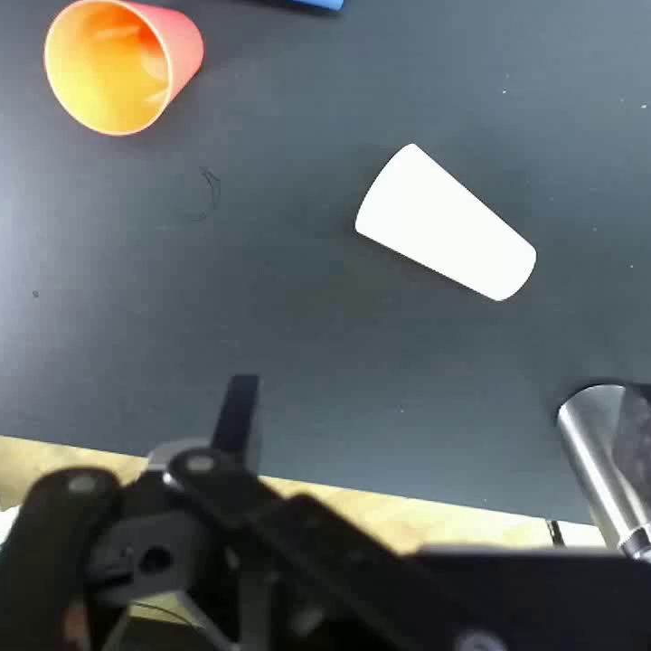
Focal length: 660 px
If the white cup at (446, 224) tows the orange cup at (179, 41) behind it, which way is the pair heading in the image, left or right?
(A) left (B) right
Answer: B
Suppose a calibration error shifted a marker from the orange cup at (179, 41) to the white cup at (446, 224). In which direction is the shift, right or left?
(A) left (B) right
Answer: B
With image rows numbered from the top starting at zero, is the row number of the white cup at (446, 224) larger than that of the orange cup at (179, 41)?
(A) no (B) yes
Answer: B
